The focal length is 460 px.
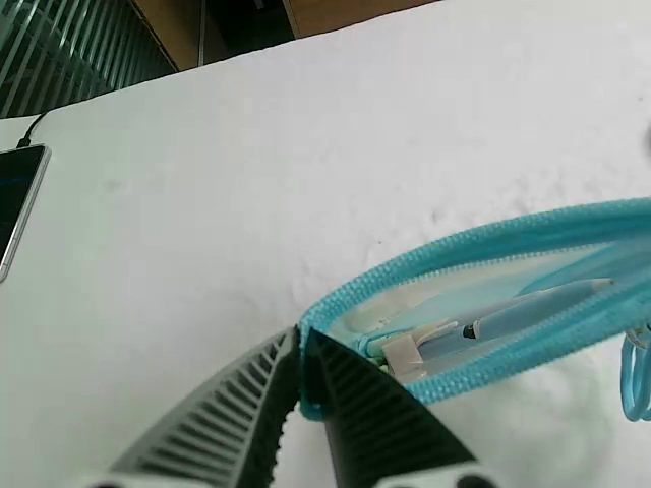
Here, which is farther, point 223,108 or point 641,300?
point 223,108

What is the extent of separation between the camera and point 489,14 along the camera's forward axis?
0.360 m

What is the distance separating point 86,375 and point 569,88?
0.396 metres

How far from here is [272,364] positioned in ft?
0.373

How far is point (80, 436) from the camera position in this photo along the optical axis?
31.6 cm

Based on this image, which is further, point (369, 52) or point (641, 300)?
point (369, 52)

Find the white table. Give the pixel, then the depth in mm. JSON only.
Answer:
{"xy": [203, 202], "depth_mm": 353}

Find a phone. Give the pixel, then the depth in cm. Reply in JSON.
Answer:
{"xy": [15, 198], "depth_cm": 41.3}

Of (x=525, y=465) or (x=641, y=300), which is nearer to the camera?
(x=641, y=300)

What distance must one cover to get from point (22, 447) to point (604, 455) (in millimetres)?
375

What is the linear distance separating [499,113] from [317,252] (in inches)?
6.47

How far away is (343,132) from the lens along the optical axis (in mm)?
351

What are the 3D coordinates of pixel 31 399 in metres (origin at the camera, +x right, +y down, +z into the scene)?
(-0.204, 0.116, 0.334)

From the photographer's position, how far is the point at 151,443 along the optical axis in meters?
0.088

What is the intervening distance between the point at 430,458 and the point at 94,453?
29.7cm

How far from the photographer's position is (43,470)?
12.28 inches

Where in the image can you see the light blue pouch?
(478,249)

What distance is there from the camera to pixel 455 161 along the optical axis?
328 mm

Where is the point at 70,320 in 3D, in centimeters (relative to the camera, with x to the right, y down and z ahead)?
(-17.9, 6.1, 34.1)

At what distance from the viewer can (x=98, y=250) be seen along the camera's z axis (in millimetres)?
355

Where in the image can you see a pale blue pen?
(539, 305)
